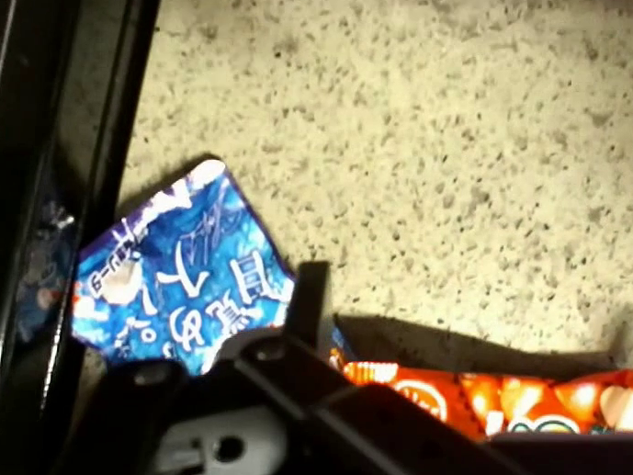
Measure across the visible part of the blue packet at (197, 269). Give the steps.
Actual span ≈ 7.7 cm
Edges: (85, 342), (263, 228)
Apparent span = √((263 - 85)² + (342 - 228)²) = 211 px
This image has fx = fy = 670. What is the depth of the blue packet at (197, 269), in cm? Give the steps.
Depth = focal length × actual span / apparent span = 670 × 7.7 / 211 = 24.5 cm
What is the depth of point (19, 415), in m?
0.230
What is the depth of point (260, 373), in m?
0.111
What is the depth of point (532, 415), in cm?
26.4
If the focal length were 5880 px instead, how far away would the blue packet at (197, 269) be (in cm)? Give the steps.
Depth = focal length × actual span / apparent span = 5880 × 7.7 / 211 = 214.6 cm
